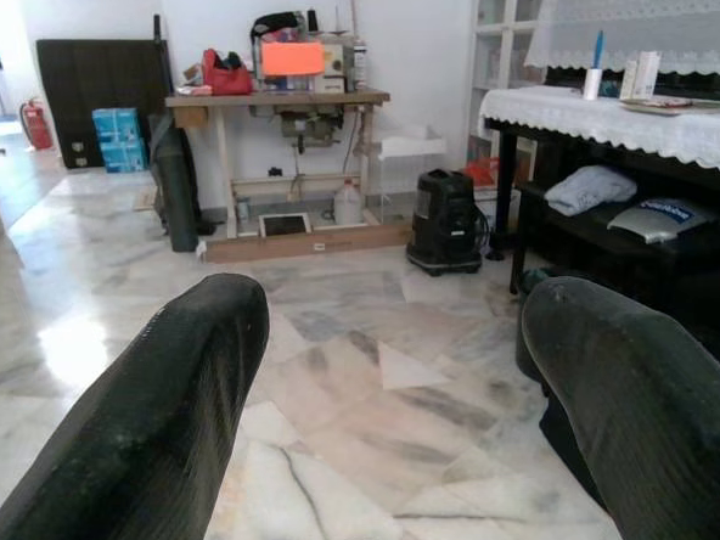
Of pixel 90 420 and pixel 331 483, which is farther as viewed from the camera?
pixel 331 483

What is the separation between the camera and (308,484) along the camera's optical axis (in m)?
1.091

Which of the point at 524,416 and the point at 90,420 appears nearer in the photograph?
the point at 90,420

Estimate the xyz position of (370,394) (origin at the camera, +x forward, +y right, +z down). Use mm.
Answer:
(1347, 28, 336)

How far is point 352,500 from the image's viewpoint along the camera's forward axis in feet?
3.462

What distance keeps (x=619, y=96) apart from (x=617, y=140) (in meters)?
0.183

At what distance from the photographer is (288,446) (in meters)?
1.186

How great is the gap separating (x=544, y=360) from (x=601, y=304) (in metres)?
0.025

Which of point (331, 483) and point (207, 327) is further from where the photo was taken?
point (331, 483)

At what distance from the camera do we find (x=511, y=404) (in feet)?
4.282

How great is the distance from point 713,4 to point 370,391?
1.377 m

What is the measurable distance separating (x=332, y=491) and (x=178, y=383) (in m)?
1.112

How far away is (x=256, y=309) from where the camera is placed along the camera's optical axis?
93mm

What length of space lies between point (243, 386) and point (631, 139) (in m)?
1.560

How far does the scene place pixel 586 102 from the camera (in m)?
1.453

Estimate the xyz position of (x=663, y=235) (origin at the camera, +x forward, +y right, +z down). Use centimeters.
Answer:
(123.2, 76.3, -8.7)

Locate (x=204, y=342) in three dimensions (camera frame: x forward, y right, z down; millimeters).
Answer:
(71, -22, 10)

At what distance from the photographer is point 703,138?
118.6 cm

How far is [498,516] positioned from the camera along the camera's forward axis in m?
1.013

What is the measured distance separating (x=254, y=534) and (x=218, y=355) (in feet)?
3.506

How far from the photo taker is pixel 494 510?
1024 mm
